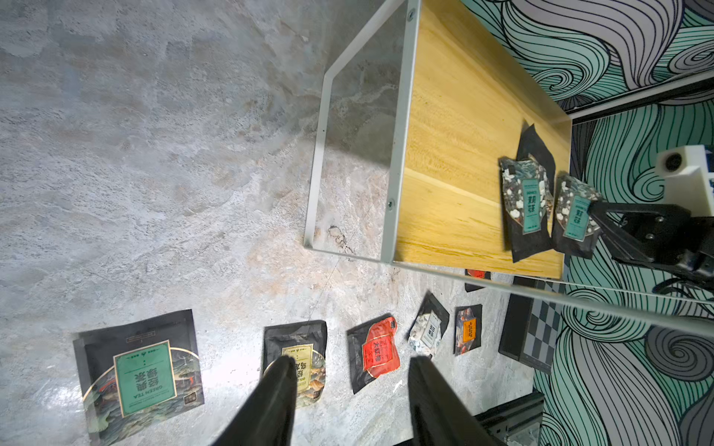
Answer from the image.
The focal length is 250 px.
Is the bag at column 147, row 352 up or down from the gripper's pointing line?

down

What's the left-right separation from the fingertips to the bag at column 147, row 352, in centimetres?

18.2 left

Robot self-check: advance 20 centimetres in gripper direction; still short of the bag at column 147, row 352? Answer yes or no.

no

